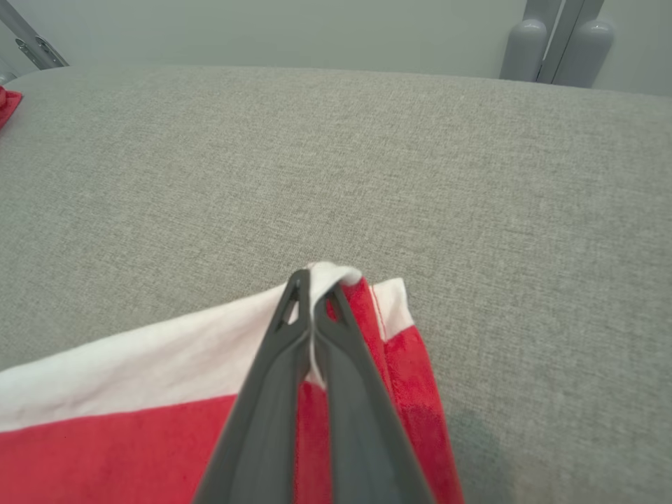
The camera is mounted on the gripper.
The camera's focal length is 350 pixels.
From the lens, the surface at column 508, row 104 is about 0.195 m away.
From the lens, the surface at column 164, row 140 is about 0.225 m away.
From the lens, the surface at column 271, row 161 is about 0.196 m away.
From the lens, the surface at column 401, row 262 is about 0.152 m away.
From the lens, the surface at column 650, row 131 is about 0.173 m away.
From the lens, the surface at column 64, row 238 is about 0.194 m away.
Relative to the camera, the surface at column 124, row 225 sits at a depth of 0.190 m.
